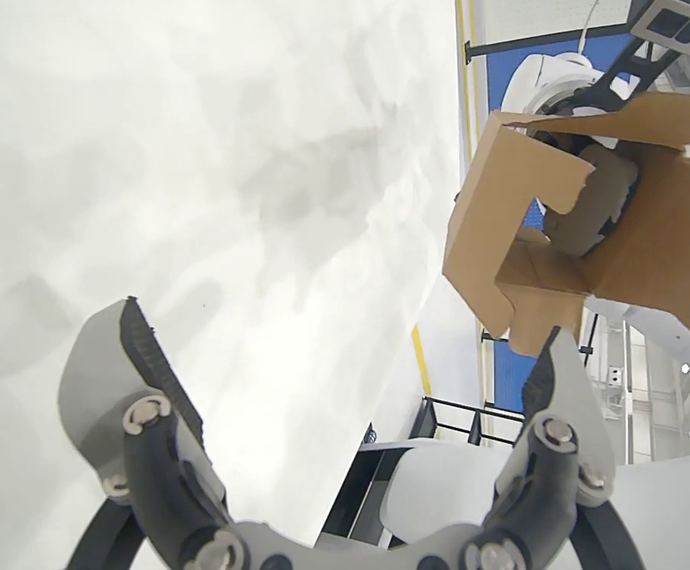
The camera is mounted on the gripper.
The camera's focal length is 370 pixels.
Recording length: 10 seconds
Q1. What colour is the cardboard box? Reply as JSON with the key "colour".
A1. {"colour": "brown"}

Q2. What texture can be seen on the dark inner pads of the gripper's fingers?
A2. Ridged

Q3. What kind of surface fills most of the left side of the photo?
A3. A plain white surface

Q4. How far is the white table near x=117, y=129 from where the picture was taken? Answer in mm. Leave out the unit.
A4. 157

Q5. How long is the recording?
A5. The recording is 10 seconds long.

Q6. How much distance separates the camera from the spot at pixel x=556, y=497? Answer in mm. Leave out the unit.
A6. 65

